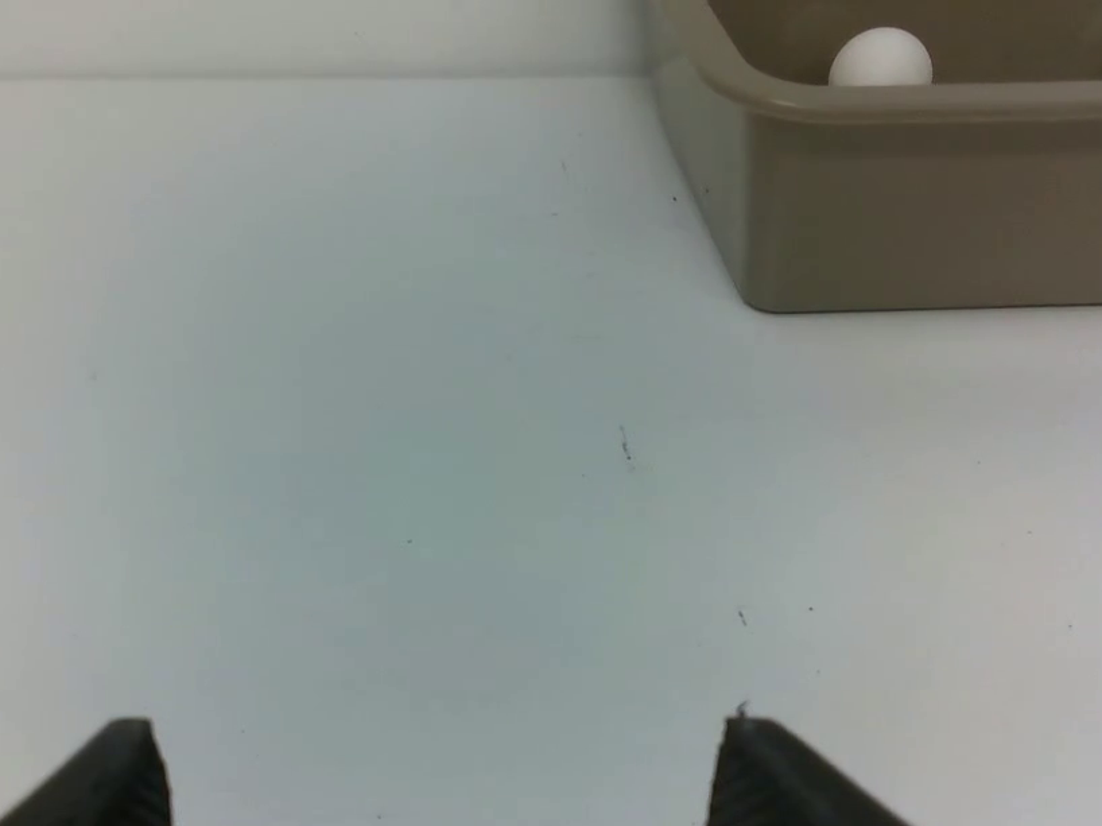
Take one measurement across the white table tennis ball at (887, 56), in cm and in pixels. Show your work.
Physical size ≈ 3.6 cm
Edge pixels: (837, 56), (928, 56)
Apparent size = 928 - 837 = 91 px
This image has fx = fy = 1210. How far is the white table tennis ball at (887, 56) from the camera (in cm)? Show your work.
Distance from the camera = focal length · physical size / apparent size = 1210 · 3.6 / 91 = 47.9 cm
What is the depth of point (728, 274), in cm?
44.0
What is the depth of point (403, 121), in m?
0.528
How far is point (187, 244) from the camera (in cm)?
45.2
